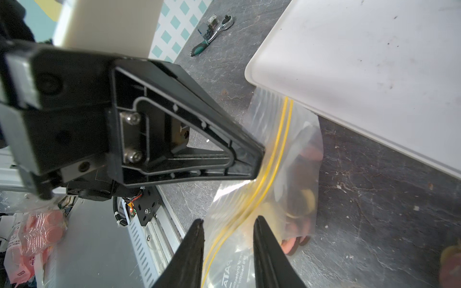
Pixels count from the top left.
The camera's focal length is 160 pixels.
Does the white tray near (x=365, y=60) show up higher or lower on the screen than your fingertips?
The white tray near (x=365, y=60) is higher in the 2D image.
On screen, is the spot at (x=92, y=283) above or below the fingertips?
In the image, the spot at (x=92, y=283) is below the fingertips.
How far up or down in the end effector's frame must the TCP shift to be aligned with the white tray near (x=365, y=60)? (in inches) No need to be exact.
Go 3 in up.
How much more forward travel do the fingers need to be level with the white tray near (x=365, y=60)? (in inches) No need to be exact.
I'd say 7 in.
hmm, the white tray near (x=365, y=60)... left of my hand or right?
Right!
